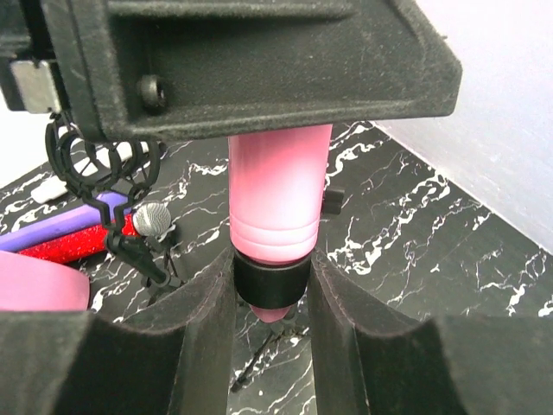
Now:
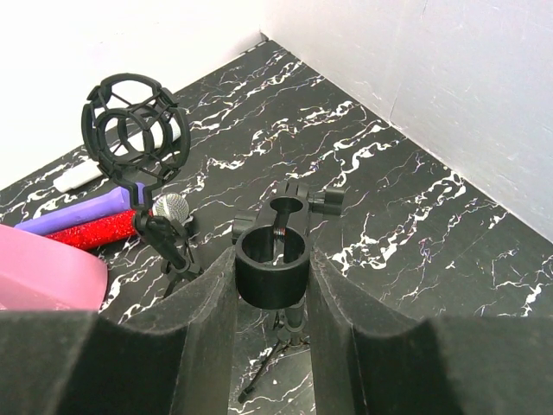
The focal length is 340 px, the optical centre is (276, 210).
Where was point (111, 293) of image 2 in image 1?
[93, 307]
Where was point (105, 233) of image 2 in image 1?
[87, 244]
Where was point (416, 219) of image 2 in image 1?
[401, 221]
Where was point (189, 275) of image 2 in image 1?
[170, 289]
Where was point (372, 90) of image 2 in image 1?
hidden
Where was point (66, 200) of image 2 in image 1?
[46, 211]
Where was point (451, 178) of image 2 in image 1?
[435, 179]
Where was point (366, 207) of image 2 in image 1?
[350, 211]
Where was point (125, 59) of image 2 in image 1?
hidden
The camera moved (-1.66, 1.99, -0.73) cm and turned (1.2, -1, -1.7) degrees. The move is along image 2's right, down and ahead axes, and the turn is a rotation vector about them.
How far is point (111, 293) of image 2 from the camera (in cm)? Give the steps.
In image 1: (93, 307)
Lens distortion: small
With the camera's turn undone = (93, 307) rotated by (-1.2, 1, 1.7) degrees = (97, 308)
Parallax in y = 308 - 293 = 15 px
Pixels from centre = 308 - 210 = 98 px
Depth = (focal length * move down - pixels from centre * move ahead) / parallax = (340 * 1.99 - 98 * (-0.73)) / 15 = (676.6 - (-71.54)) / 15 = 748.14 / 15 = 49.9 cm
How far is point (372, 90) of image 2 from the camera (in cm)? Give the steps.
In image 1: hidden, so can't triangulate
Depth by eye ~ 60.0 cm
